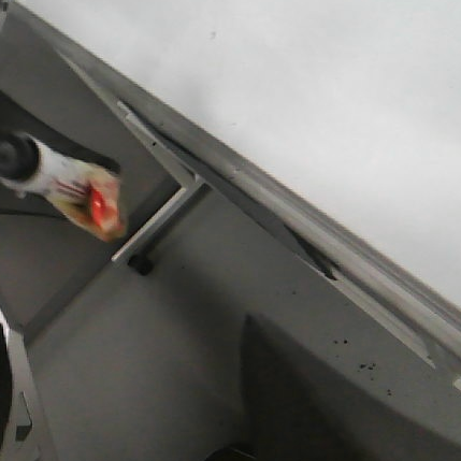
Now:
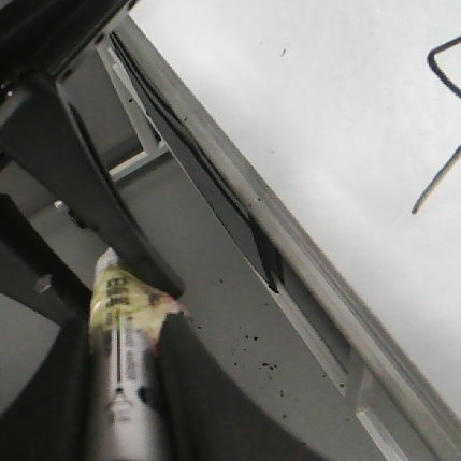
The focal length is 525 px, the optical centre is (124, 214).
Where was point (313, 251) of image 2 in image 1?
[294, 197]
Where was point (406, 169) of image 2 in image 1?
[339, 89]
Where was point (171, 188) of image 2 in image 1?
[220, 214]
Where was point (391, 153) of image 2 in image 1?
[323, 80]
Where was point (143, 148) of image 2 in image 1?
[181, 185]
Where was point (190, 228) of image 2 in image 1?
[249, 248]
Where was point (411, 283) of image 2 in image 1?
[376, 191]
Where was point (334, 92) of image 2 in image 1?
[265, 48]
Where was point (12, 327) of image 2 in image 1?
[101, 388]
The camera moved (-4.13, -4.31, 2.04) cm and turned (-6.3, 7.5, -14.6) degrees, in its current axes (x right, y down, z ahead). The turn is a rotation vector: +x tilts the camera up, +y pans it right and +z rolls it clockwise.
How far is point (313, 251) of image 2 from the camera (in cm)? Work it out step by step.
In image 1: (294, 197)
Lens distortion: small
Corrected for the turn = (294, 197) rotated by (6.3, -7.5, 14.6) degrees = (228, 175)
Parallax in x = 228 - 313 = -85 px
Pixels from centre = 228 - 124 = 104 px
Depth = (focal length * move right - pixels from centre * move ahead) / parallax = (525 * (-4.13) - 104 * 2.04) / (-85) = (-2168.25 - 212.16) / (-85) = -2380.41 / (-85) = 28.0 cm
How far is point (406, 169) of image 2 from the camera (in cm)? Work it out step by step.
In image 1: (339, 89)
Lens distortion: small
Corrected for the turn = (339, 89) rotated by (6.3, -7.5, 14.6) degrees = (298, 84)
Parallax in x = 298 - 406 = -108 px
Pixels from centre = 298 - 124 = 174 px
Depth = (focal length * move right - pixels from centre * move ahead) / parallax = (525 * (-4.13) - 174 * 2.04) / (-108) = (-2168.25 - 354.96) / (-108) = -2523.21 / (-108) = 23.4 cm
